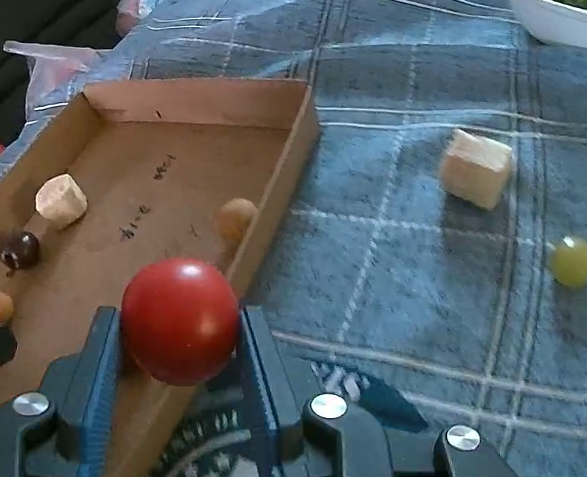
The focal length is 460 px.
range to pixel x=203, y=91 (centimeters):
28.3
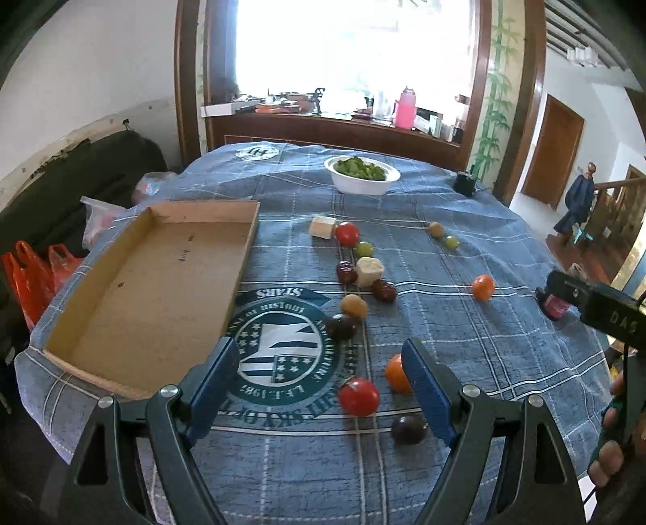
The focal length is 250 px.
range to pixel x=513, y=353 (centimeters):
21.2
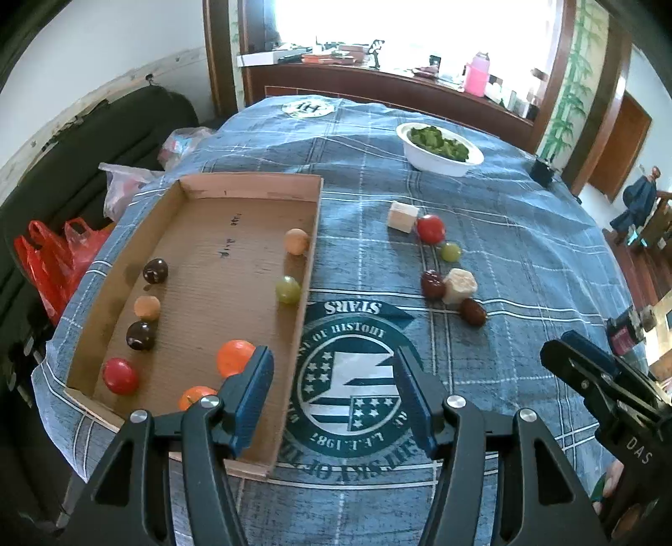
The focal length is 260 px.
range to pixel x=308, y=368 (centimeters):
19.3
